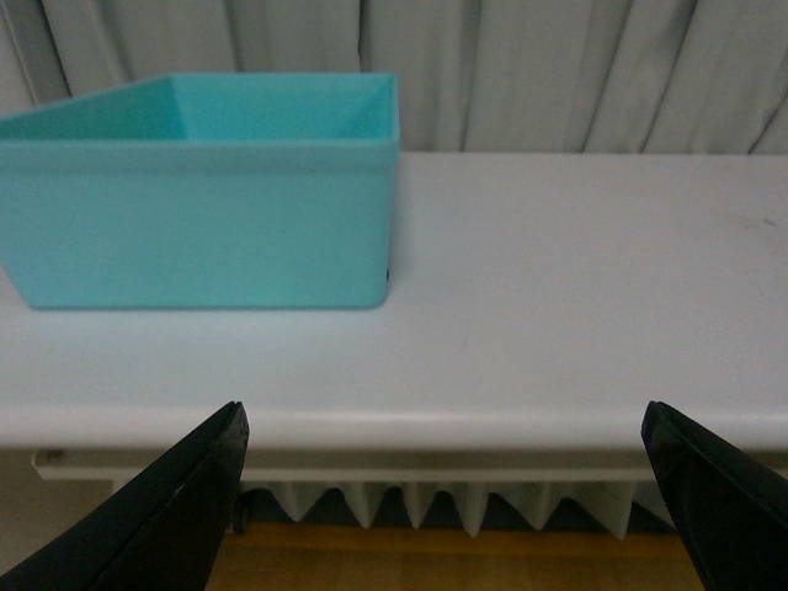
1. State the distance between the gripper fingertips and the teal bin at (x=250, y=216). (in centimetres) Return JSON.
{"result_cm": 21.8}
